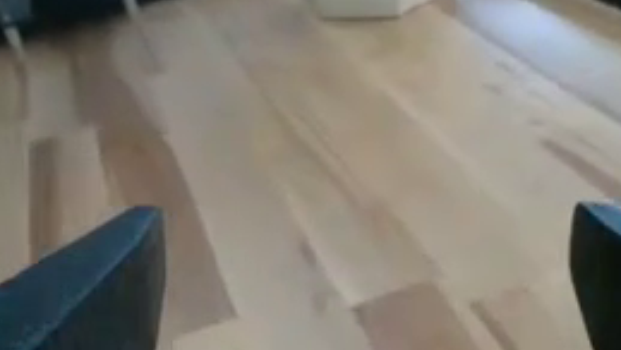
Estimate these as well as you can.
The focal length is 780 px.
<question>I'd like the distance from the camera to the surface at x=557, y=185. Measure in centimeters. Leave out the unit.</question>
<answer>37.8</answer>
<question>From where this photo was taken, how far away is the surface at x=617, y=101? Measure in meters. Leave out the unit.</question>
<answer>0.433</answer>
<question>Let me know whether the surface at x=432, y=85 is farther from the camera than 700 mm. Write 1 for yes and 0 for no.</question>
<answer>0</answer>
